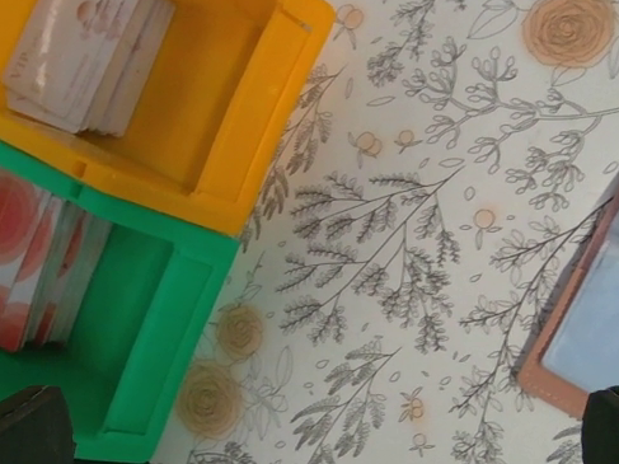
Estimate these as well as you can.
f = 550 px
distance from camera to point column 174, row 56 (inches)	12
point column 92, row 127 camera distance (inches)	12
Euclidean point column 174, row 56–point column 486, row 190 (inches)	8
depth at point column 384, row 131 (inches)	11
